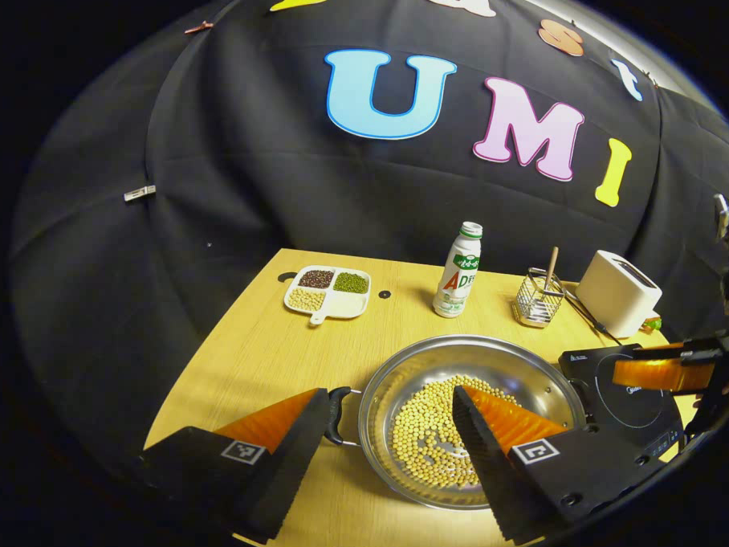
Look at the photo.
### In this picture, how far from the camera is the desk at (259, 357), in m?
0.357 m

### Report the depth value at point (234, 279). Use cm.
75.1 cm

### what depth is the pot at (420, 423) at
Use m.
0.267 m

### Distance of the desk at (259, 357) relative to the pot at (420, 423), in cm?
25.7 cm

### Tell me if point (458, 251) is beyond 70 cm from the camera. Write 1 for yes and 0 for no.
0

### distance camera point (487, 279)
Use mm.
630 mm

